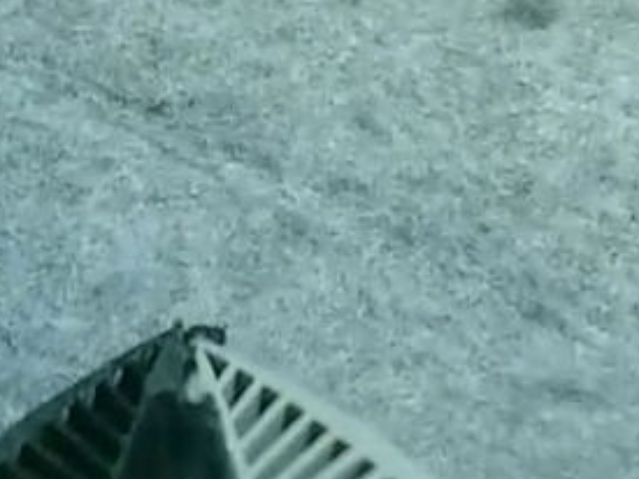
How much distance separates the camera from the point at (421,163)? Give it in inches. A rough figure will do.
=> About 9 in
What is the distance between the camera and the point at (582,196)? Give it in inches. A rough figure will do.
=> About 9 in
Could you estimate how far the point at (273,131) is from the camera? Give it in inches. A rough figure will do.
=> About 9 in
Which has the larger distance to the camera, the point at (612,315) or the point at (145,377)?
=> The point at (612,315)
